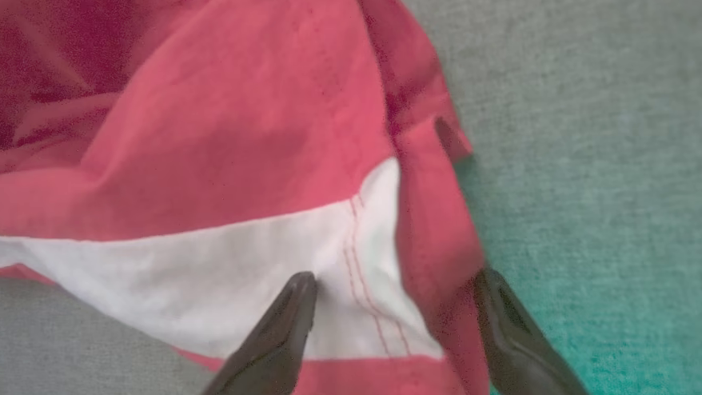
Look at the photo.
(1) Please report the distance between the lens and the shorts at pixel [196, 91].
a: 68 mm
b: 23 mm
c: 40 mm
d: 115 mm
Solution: d
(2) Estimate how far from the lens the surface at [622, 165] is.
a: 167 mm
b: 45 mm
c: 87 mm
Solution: c
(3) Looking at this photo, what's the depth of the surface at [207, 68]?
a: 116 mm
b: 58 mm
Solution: a
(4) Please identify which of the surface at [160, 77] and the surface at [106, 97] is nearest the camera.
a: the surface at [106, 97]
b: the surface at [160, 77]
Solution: b
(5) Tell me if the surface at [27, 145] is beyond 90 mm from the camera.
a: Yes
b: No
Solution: a
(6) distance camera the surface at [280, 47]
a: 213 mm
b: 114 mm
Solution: b
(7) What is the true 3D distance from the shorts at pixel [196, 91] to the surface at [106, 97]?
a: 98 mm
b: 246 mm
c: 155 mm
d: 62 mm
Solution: d
